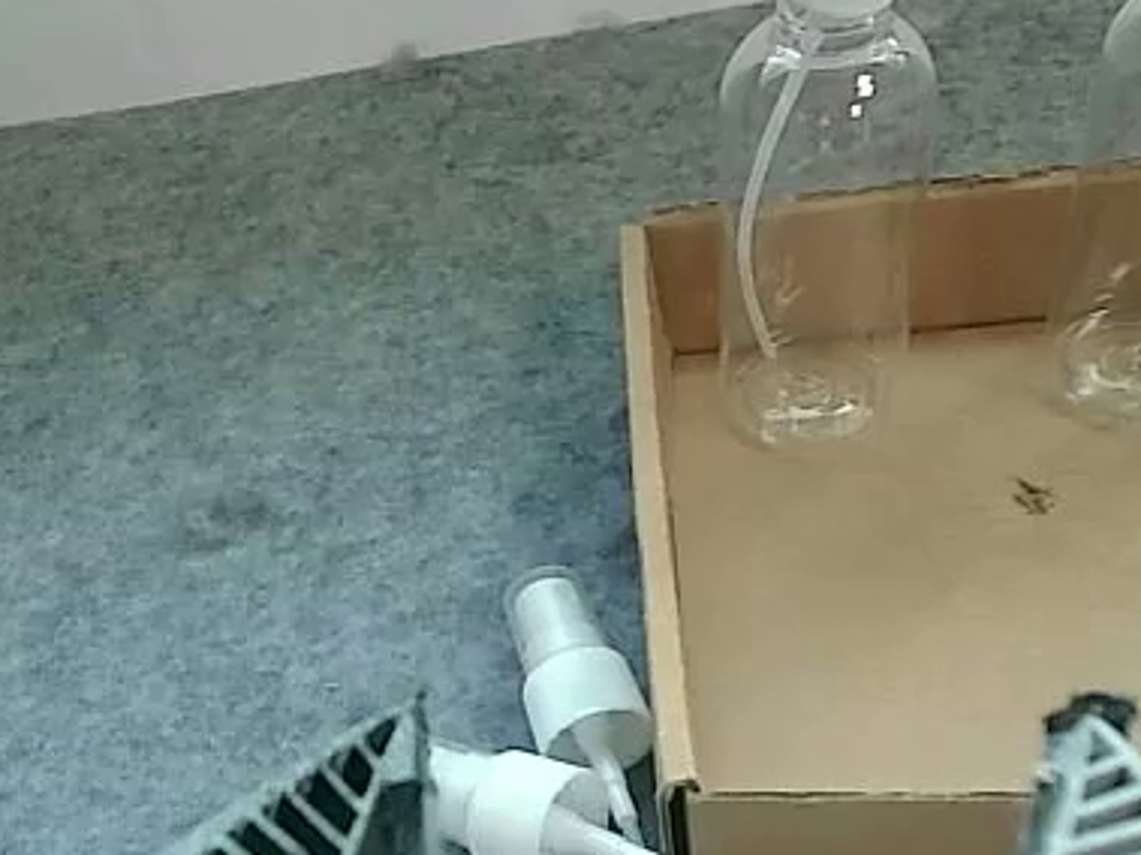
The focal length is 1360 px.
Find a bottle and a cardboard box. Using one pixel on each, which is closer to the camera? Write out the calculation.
Bottle: at (829, 94), depth: about 25.1 cm
Cardboard box: at (874, 606), depth: about 28.1 cm
Compare the depths: 25.1 < 28.1
Closer: bottle
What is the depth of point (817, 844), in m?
0.222
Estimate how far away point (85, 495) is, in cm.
34.3
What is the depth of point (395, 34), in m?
0.451
